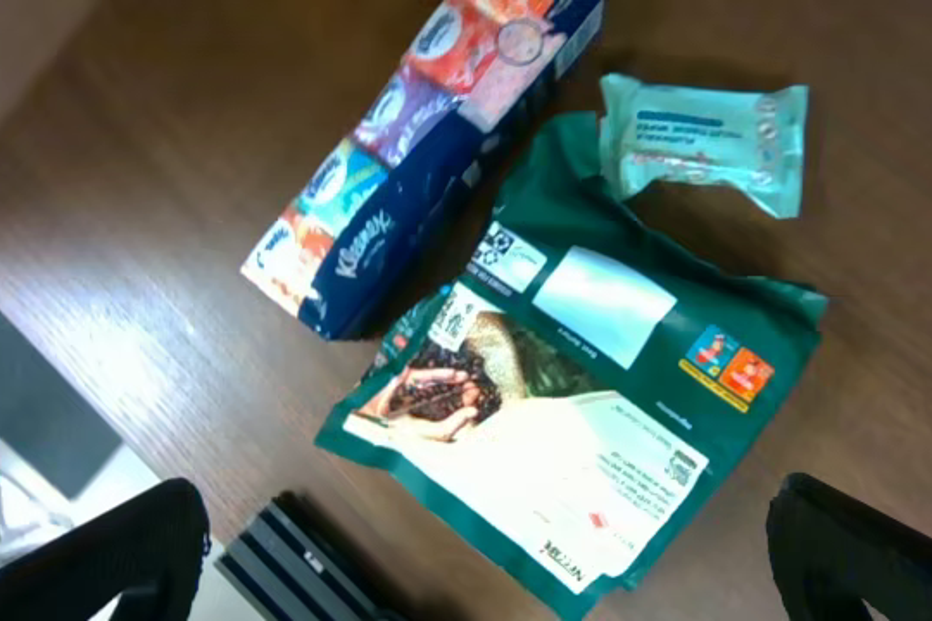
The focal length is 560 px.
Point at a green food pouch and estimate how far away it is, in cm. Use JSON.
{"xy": [561, 406], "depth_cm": 28.0}
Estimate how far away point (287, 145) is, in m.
0.394
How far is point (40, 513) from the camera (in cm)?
126.3
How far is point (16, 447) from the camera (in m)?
1.175
